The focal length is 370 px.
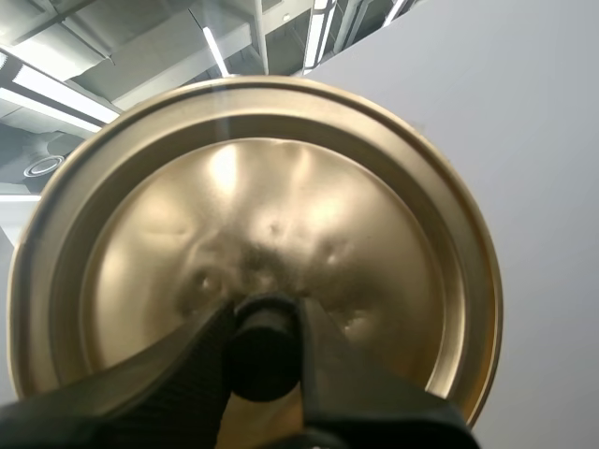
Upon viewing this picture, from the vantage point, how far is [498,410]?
39.9cm

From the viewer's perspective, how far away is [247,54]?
287.5cm

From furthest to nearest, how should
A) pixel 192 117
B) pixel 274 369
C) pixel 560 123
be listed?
pixel 560 123 → pixel 192 117 → pixel 274 369

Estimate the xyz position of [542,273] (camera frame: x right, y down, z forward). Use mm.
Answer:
(255, 58, 386)

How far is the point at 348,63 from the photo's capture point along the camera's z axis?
425 mm

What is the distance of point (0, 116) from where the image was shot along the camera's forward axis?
202.8 cm

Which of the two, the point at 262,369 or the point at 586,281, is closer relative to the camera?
the point at 262,369

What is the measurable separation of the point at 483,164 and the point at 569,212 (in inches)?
4.06

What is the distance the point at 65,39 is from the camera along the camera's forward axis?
2.120 m

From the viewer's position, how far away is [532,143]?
1.247 feet

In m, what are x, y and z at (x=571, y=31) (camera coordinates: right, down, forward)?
(0.293, -0.206, 0.397)

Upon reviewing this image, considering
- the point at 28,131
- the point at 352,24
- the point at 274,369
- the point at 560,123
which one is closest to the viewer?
the point at 274,369

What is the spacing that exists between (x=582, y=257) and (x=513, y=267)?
82 millimetres

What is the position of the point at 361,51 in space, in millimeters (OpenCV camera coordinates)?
(67, -194, 421)

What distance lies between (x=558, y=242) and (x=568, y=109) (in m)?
0.141

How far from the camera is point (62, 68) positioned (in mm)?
2303

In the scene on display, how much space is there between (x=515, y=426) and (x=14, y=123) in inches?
106.06

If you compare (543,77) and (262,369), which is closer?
(262,369)

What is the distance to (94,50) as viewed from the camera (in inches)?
90.13

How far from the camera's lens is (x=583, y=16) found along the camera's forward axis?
1.305ft

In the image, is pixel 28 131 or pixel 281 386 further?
pixel 28 131

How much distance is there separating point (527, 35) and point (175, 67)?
279.4 centimetres

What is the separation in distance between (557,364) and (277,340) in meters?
0.426
